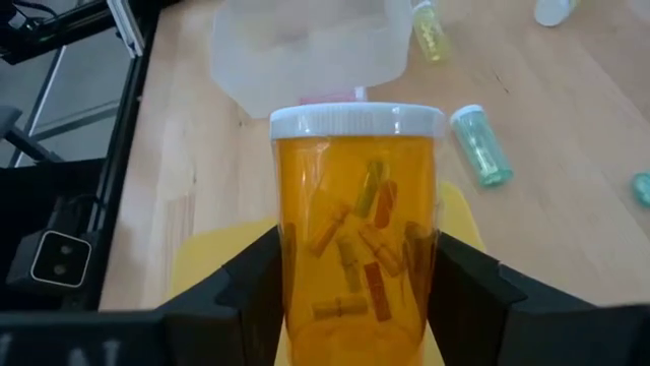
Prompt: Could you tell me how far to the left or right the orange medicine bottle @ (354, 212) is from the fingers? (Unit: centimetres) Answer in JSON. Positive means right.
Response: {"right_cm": -0.4}

